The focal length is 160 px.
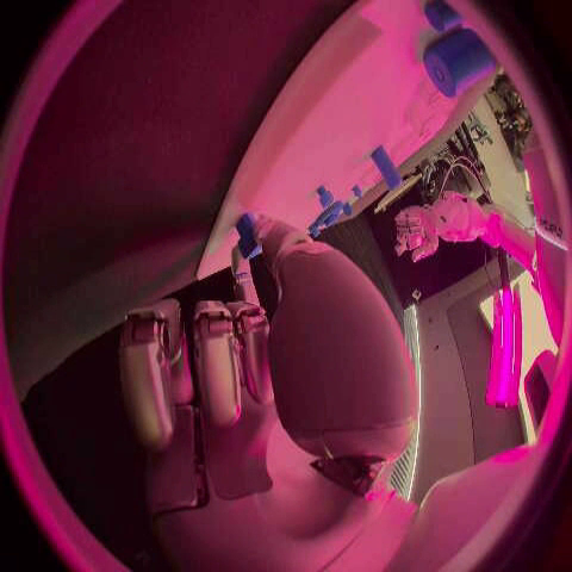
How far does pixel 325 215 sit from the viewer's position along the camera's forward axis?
274mm

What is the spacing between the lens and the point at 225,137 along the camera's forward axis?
0.213ft

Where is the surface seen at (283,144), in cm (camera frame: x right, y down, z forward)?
(0.1, -5.6, 6.9)

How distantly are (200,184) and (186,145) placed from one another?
26mm

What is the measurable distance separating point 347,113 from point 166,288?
200mm

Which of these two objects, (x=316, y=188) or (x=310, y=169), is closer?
(x=310, y=169)

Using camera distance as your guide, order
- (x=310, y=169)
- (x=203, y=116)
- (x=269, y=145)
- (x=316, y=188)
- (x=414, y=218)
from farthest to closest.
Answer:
(x=414, y=218) → (x=316, y=188) → (x=310, y=169) → (x=269, y=145) → (x=203, y=116)

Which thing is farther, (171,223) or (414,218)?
(414,218)

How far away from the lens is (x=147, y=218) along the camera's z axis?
6.9 centimetres

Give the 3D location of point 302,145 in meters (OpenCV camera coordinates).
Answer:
(0.011, -0.060, 0.074)

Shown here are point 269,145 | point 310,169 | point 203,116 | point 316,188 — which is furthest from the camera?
point 316,188

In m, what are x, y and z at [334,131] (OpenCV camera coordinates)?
(0.030, -0.072, 0.074)

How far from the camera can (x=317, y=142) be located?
7.7 centimetres

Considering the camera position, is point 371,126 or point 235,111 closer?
point 235,111

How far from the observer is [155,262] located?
105 millimetres

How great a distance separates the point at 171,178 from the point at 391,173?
181mm

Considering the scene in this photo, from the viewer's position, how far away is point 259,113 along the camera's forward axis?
0.063 meters

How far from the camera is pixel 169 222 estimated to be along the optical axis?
8.6cm

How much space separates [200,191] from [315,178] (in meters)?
0.086

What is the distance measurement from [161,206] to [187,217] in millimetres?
23

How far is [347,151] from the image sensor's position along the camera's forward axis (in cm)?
10.4

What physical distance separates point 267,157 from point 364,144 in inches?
3.63

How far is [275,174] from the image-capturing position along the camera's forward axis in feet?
0.278
